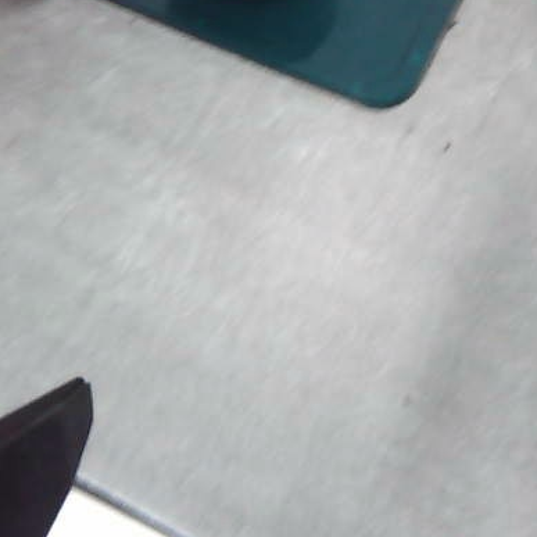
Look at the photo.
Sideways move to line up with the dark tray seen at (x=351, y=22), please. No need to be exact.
Approximately 19 millimetres right.
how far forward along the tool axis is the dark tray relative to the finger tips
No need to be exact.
Something like 315 millimetres.
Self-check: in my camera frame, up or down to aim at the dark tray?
That's a move up.
